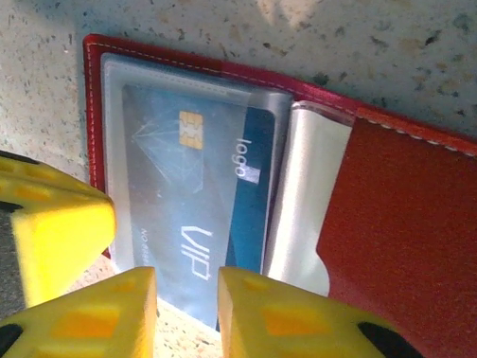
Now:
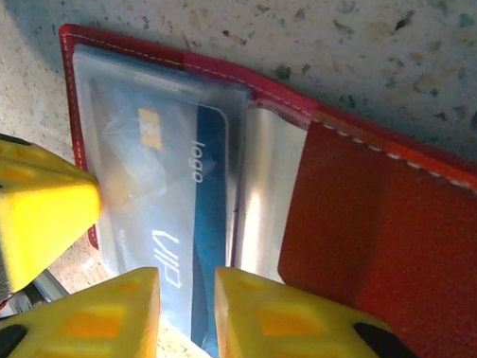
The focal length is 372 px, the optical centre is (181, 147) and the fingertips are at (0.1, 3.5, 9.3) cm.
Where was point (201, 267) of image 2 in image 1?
[235, 258]
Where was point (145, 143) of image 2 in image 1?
[183, 143]
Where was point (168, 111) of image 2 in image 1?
[214, 113]
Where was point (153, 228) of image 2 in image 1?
[183, 224]
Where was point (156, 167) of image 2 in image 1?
[194, 165]
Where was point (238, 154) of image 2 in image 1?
[278, 150]
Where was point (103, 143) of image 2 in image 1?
[132, 146]
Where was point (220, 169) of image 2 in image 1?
[265, 162]
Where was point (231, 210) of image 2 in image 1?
[270, 200]
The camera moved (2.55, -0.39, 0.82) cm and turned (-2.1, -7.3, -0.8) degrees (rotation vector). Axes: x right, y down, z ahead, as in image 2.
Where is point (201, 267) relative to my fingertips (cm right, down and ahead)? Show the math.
Match in image 1: (235, 258)
Lens distortion: small
Without the rotation = (235, 258) rotated by (2.1, 7.3, 0.8) degrees = (282, 247)
Parallax in x = 282 - 201 = 81 px
Pixels from centre = 282 - 181 = 101 px
Depth = (focal length * move right - pixels from centre * move ahead) / parallax = (372 * 2.55 - 101 * 0.82) / 81 = (948.6 - 82.82) / 81 = 865.78 / 81 = 10.7 cm
Right of the camera = (x - centre x) * depth / focal length = (201 - 181) * 10.7 / 372 = 0.6 cm
Down from the camera = (y - centre y) * depth / focal length = (267 - 147) * 10.7 / 372 = 3.5 cm
Offset = (right, down, depth) - fingertips = (0.6, 3.5, 10.7) - (0.1, 3.5, 9.3) = (0.5, 0.0, 1.4) cm
Between the fingers? maybe
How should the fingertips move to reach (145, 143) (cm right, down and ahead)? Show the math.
Match in image 1: (183, 143)
Lens distortion: small
Without the rotation = (183, 143) rotated by (2.1, 7.3, 0.8) degrees = (231, 130)
Parallax in x = 231 - 145 = 86 px
Pixels from centre = 231 - 181 = 50 px
Depth = (focal length * move right - pixels from centre * move ahead) / parallax = (372 * 2.55 - 50 * 0.82) / 86 = (948.6 - 41) / 86 = 907.6 / 86 = 10.6 cm
Right of the camera = (x - centre x) * depth / focal length = (145 - 181) * 10.6 / 372 = -1.0 cm
Down from the camera = (y - centre y) * depth / focal length = (143 - 147) * 10.6 / 372 = -0.1 cm
Offset = (right, down, depth) - fingertips = (-1.0, -0.1, 10.6) - (0.1, 3.5, 9.3) = (-1.1, -3.6, 1.3) cm
Between the fingers? no
